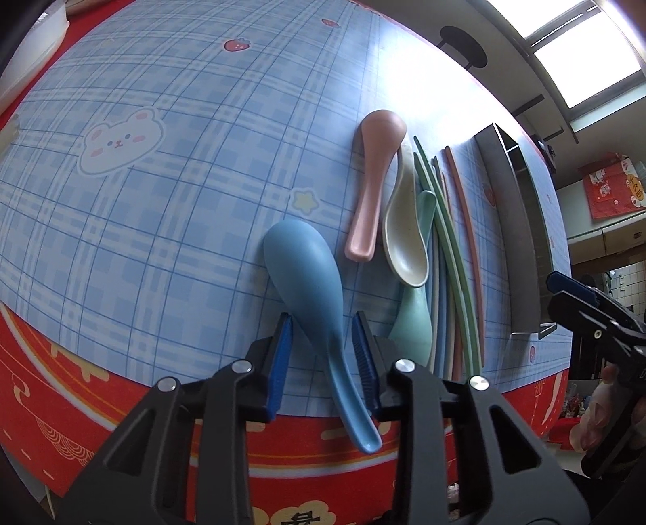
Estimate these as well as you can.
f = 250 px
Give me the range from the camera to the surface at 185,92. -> roughly 13.1 cm
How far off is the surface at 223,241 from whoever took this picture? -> roughly 12.6 cm
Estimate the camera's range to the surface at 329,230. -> roughly 15.2 cm
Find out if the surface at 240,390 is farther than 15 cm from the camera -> no
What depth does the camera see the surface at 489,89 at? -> roughly 90.4 cm
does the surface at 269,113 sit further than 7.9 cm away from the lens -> yes
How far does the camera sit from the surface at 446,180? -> roughly 21.4 cm
